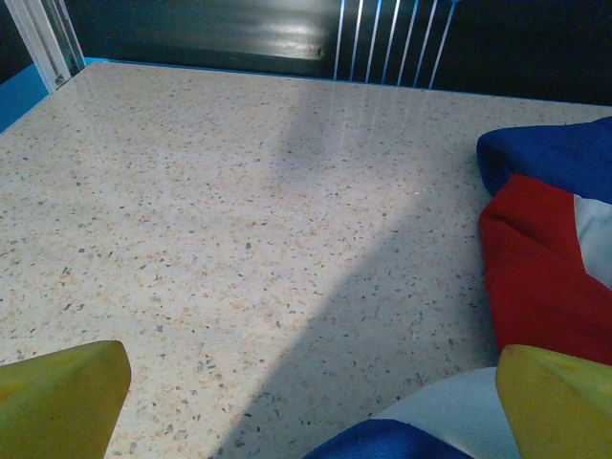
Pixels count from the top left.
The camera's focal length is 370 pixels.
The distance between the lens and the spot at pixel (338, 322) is 20 cm.
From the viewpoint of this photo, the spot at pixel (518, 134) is 28 cm away.
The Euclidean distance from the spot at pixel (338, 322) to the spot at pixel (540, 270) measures 11 cm.
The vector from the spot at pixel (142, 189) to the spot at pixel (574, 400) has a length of 26 cm.
